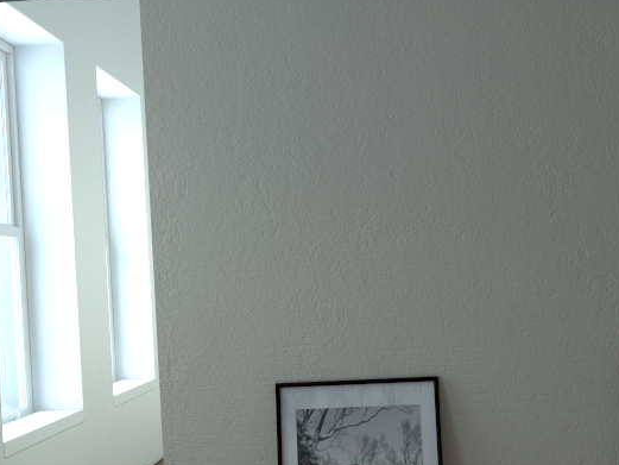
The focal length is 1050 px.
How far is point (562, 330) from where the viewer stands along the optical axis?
14.6 feet

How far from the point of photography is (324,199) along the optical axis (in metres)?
4.55

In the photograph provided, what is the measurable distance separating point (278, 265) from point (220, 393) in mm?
608

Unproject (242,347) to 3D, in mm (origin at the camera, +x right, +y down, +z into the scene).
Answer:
(-288, 500, 4550)

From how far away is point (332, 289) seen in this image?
453cm

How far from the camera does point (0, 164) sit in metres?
6.57

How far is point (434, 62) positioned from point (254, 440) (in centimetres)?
180

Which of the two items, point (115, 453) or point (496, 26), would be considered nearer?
point (496, 26)

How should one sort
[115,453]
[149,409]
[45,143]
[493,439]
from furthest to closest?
[149,409]
[115,453]
[45,143]
[493,439]

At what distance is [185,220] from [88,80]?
9.92 ft

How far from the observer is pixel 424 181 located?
14.8 feet

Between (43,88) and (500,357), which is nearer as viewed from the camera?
(500,357)

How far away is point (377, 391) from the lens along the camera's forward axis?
4470mm

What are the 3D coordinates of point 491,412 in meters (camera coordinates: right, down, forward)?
(0.78, 0.77, 4.45)

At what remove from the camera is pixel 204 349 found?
4.56m

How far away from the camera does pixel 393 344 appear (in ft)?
14.7

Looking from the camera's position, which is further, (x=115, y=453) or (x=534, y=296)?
(x=115, y=453)

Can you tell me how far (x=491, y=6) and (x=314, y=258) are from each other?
4.29 ft

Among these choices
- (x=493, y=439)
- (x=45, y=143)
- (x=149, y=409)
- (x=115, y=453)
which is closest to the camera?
(x=493, y=439)

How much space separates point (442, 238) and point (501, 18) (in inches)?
37.9

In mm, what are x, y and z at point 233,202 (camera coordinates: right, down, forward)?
(-328, -127, 4581)

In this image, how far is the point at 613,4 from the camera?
176 inches

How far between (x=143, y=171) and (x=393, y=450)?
488cm
